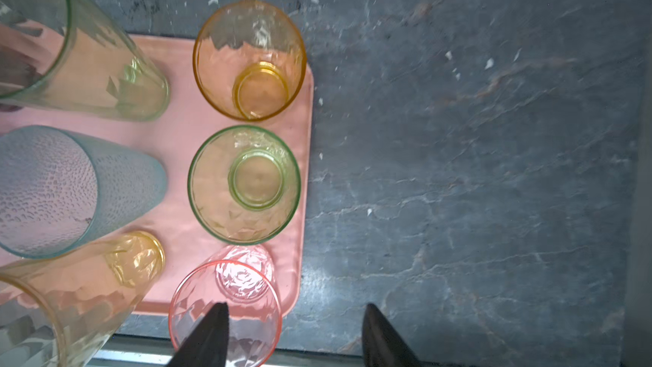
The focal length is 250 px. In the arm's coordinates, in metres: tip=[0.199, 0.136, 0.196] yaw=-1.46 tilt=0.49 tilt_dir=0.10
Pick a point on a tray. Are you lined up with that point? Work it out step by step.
Tray: at (180, 130)
Spot straight below the gripper: (291, 221)
Error right in the picture: about -0.120 m
Error up in the picture: about 0.094 m
Picture right, in the arm's axes = (cos(yaw), sin(yaw)) = (cos(-1.46), sin(-1.46)) = (0.111, -0.994)
Picture up, in the arm's axes = (-sin(yaw), cos(yaw)) = (0.994, 0.111)
Move = error right * picture right + error up * picture up = -0.120 * (0.111, -0.994) + 0.094 * (0.994, 0.111) = (0.080, 0.130) m
Target = tip + move = (0.199, 0.136) + (0.080, 0.130) = (0.279, 0.266) m
Distance to move = sqrt(0.080^2 + 0.130^2) = 0.153 m
Lined up (within 0.02 m)? 0.153 >= 0.02, so no
